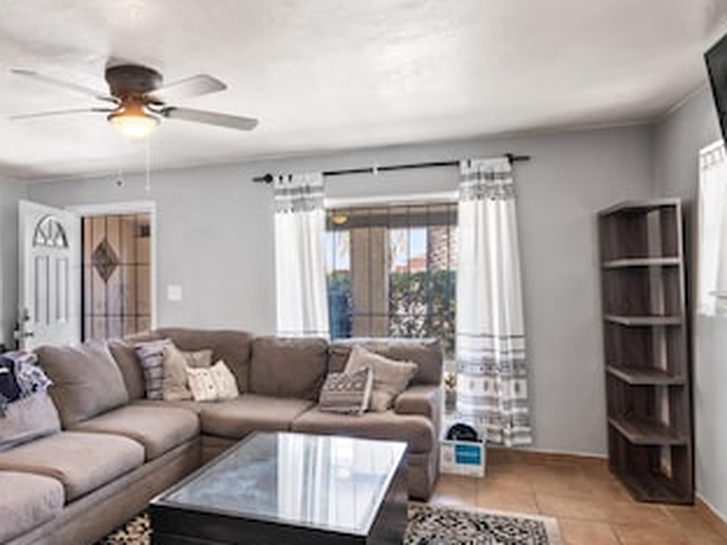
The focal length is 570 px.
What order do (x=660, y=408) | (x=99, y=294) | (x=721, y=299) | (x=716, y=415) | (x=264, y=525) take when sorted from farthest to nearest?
(x=99, y=294) → (x=660, y=408) → (x=716, y=415) → (x=721, y=299) → (x=264, y=525)

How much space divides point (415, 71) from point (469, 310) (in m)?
2.05

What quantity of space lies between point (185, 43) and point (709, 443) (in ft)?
11.7

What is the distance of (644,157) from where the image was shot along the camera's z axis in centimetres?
440

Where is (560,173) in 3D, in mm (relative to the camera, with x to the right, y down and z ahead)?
(1381, -731, 4493)

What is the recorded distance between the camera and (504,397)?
14.5 feet

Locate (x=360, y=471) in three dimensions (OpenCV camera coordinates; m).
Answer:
(-0.05, 0.90, 2.62)

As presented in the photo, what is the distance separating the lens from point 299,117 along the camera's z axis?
147 inches

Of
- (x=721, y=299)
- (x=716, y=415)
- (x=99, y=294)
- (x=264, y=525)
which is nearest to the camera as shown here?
(x=264, y=525)

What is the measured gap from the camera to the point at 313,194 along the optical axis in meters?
4.79

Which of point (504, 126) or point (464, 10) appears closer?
point (464, 10)

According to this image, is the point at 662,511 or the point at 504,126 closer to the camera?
the point at 662,511

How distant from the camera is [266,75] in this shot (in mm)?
2942

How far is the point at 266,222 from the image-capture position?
4.99 metres

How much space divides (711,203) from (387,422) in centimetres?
222

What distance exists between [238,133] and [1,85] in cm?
163

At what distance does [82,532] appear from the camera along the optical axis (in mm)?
2543

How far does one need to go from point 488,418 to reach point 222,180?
2996mm

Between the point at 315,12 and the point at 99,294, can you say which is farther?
the point at 99,294

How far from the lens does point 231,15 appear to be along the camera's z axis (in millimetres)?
2227

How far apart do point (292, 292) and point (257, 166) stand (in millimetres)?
1184

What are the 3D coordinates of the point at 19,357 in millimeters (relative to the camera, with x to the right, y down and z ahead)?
(-2068, 507, 3115)

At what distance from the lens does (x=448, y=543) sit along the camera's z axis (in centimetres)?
298
